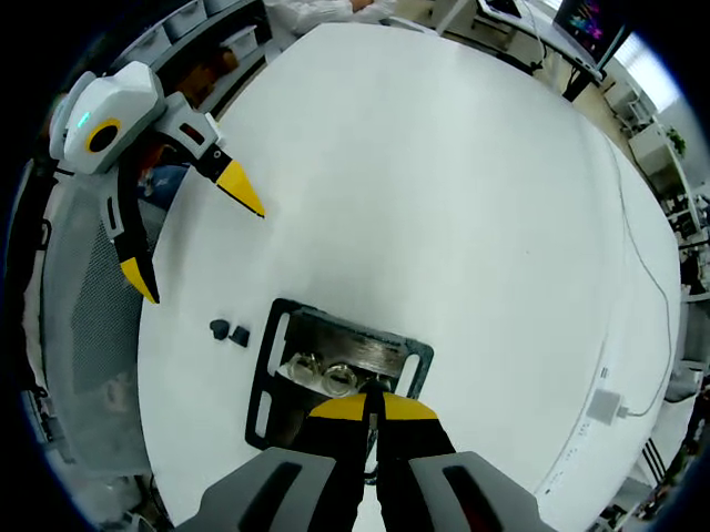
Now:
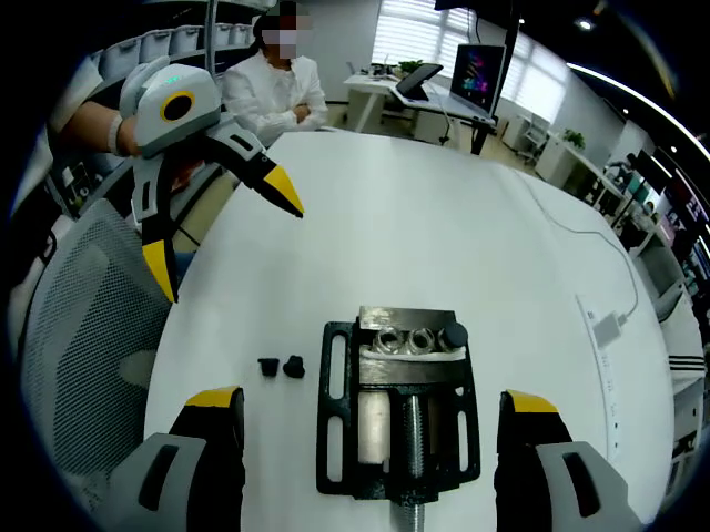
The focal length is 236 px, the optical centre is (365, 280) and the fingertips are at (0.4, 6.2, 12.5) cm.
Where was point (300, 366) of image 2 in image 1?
[245, 338]
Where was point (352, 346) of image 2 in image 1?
[289, 339]
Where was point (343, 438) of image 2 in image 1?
[270, 410]
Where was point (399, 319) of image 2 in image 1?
[331, 344]
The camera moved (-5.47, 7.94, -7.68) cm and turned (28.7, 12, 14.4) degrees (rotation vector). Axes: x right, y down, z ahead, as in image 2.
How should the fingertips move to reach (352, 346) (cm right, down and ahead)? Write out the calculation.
Same point in image 1: (289, 339)
Lens distortion: small
Without the rotation = (289, 339) rotated by (-28.7, -12, -14.4) degrees = (233, 554)
Disparity in y = 554 - 346 = 208 px
Pixels from centre = 554 - 280 = 274 px
Depth = (focal length · move down - pixels from centre · move ahead) / disparity = (236 · 7.94 - 274 · (-7.68)) / 208 = (1873.84 - (-2104.32)) / 208 = 3978.16 / 208 = 19.1 cm
Right of the camera ≈ -1.1 cm
Down from the camera ≈ 5.5 cm
From the fingertips = (right, down, depth) - fingertips = (-1.1, 5.5, 19.1) - (0.4, 6.2, 12.5) = (-1.5, -0.7, 6.6) cm
Between the fingers? no
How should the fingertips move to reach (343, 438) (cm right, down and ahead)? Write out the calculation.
Same point in image 1: (270, 410)
Lens distortion: too large to triangulate
Depth by eye ≈ 15.4 cm
Right of the camera ≈ -1.8 cm
Down from the camera ≈ 12.3 cm
From the fingertips = (right, down, depth) - fingertips = (-1.8, 12.3, 15.4) - (0.4, 6.2, 12.5) = (-2.2, 6.1, 2.9) cm
Between the fingers? no
